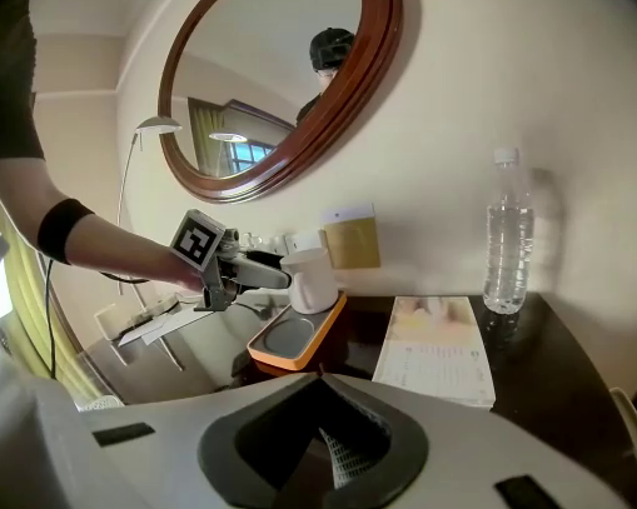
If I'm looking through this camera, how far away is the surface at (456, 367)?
The camera's distance to the surface at (456, 367) comes out to 140 mm.
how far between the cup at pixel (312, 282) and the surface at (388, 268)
The cup at pixel (312, 282) and the surface at (388, 268) are 150 mm apart.
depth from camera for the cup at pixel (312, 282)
The cup at pixel (312, 282) sits 282 mm from the camera.
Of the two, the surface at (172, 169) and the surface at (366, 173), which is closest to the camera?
Weighing the surface at (172, 169) against the surface at (366, 173) for camera distance, the nearer is the surface at (366, 173).
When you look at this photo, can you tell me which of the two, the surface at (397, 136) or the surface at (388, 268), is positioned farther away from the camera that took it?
Between the surface at (397, 136) and the surface at (388, 268), the more distant from the lens is the surface at (388, 268).
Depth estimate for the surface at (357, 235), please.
From the lens, the surface at (357, 235) is about 346 mm away.
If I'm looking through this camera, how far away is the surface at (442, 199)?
The depth at the surface at (442, 199) is 264 mm.
